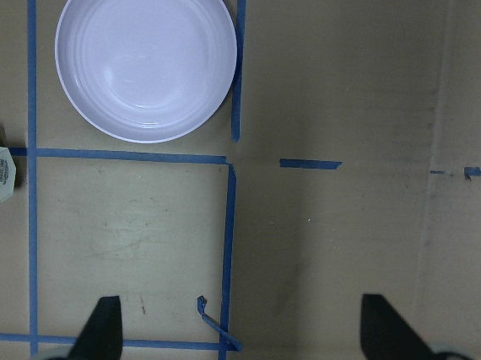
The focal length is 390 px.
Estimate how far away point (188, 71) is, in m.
0.450
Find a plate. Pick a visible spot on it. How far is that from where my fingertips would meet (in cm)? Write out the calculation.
Where the fingertips would meet: pixel (243, 299), depth ≈ 16.0 cm
Plate: pixel (146, 44), depth ≈ 44.7 cm
Forward = object depth - fingertip depth = 44.7 - 16.0 = 28.7 cm
Right of the fingertips ≈ -9.0 cm
Down from the fingertips ≈ -18.8 cm
Total distance = sqrt(forward^2 + right^2 + down^2) = sqrt(28.7^2 + (-9.0)^2 + (-18.8)^2) = 35.5 cm
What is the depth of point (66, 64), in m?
0.435
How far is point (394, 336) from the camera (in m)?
0.119
